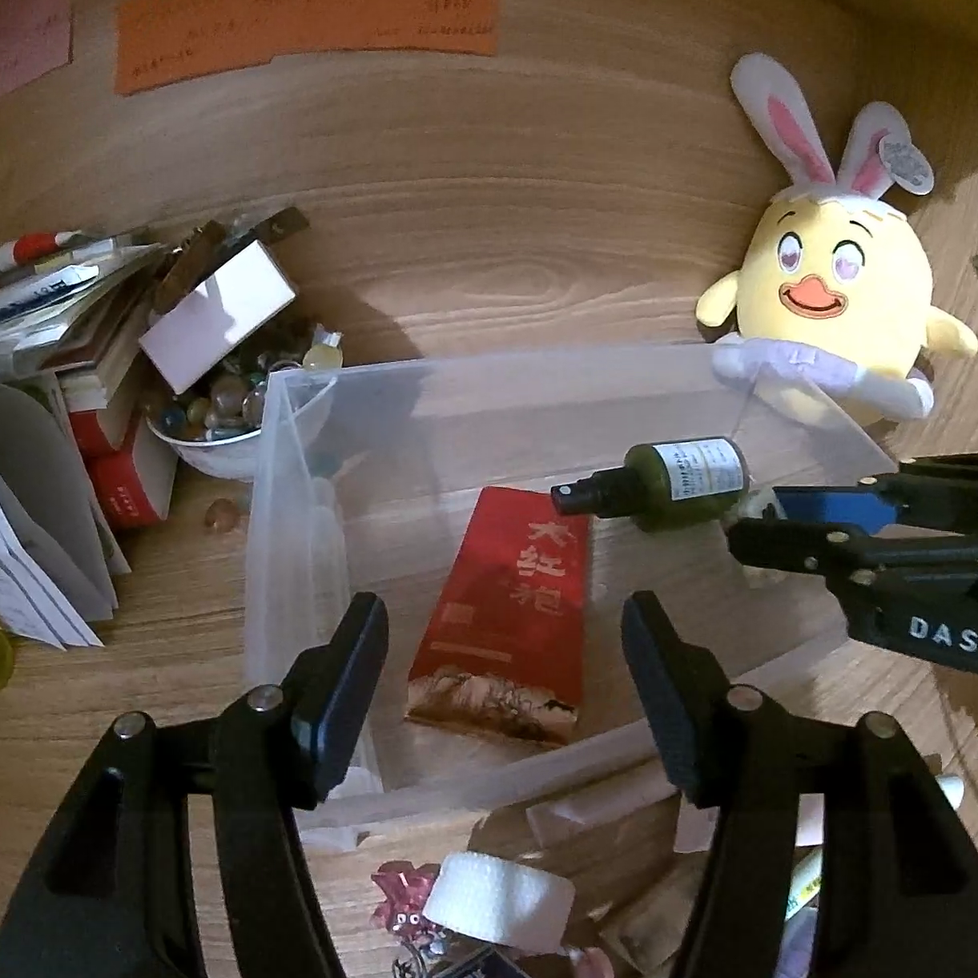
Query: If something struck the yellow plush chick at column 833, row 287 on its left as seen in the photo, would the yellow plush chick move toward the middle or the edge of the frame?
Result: The edge.
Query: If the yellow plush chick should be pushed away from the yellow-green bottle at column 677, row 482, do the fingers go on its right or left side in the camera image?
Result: Left.
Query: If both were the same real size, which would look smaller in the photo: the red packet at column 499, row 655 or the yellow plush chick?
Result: The yellow plush chick.
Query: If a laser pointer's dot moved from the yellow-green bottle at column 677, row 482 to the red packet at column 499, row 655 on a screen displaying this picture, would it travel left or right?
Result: Left.
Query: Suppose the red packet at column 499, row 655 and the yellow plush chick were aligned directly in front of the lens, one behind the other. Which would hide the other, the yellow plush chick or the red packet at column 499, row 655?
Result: The red packet.
